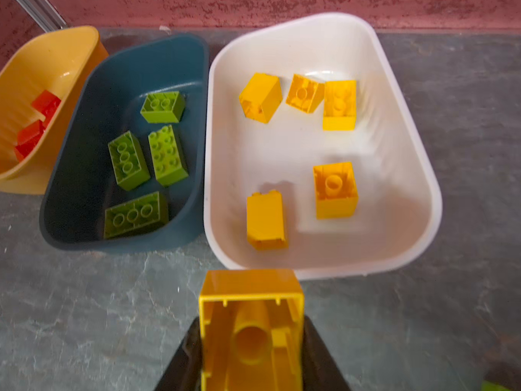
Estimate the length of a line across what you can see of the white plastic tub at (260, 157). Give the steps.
Actual span ≈ 16.4 cm
Opposite edges: (205, 157), (419, 136)
Span in pixels = √((419 - 205)² + (157 - 136)²) = 215 px
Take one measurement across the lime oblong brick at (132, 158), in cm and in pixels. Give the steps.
Actual span ≈ 3.9 cm
Opposite edges: (113, 166), (143, 155)
Span in pixels = √((143 - 113)² + (166 - 155)²) = 32 px
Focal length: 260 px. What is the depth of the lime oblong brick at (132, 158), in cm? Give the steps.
Distance = focal length · actual span / span in pixels = 260 · 3.9 / 32 = 31.7 cm
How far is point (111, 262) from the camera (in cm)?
27.9
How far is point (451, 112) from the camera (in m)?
0.258
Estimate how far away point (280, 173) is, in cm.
27.2
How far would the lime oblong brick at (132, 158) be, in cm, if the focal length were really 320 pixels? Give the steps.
Distance = focal length · actual span / span in pixels = 320 · 3.9 / 32 = 39.0 cm
